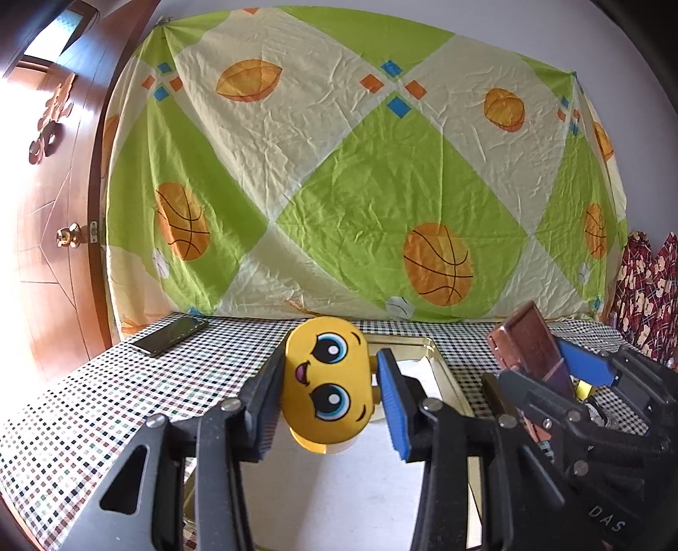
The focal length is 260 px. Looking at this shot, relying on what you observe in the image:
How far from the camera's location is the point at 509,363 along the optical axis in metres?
0.104

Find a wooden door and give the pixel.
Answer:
[54,212]

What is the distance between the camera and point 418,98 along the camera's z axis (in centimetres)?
38.2

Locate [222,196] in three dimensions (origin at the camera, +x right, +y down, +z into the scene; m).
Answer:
(-0.209, -0.178, 0.442)

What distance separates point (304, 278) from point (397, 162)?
11.00 inches

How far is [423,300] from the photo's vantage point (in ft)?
1.565

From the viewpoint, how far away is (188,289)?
0.473 metres

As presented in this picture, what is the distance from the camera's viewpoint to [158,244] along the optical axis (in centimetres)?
45.2

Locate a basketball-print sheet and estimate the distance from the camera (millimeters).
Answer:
[360,170], 418 millimeters

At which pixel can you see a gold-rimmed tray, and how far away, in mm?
(440,365), 266 mm

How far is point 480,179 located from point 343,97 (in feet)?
1.012

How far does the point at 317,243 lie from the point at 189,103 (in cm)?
43.0

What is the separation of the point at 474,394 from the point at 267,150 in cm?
50.4

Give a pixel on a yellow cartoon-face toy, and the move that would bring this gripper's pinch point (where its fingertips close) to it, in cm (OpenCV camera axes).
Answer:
(326, 382), offset (-0.2, 0.3, -2.8)

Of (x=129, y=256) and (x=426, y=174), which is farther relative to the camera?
(x=129, y=256)

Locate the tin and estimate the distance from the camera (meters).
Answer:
[534, 343], 0.104 meters

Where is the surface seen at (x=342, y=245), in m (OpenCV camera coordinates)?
(0.020, -0.079, 0.458)

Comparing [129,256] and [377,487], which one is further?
[129,256]

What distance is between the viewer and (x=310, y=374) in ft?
0.344

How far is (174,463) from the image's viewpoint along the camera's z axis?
0.055 meters

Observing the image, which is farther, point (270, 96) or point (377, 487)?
point (270, 96)

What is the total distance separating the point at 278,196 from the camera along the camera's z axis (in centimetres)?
43.6

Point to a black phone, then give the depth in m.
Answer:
(169, 335), 0.393 m
